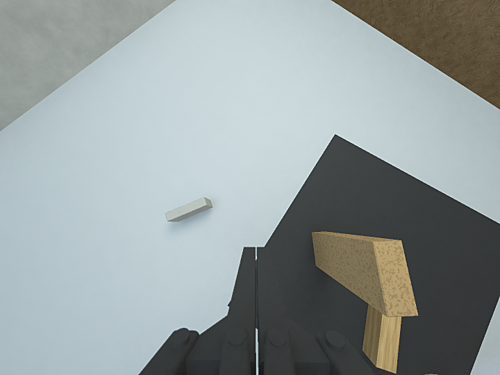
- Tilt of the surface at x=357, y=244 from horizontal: 90°
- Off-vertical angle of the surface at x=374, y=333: 0°
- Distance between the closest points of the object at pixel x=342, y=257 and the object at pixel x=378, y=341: 3 inches
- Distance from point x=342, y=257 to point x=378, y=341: 6 inches
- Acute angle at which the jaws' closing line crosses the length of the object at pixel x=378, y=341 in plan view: 74°
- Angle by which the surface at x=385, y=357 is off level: 0°
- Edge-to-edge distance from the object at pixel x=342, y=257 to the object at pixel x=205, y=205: 7 inches
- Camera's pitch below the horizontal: 78°
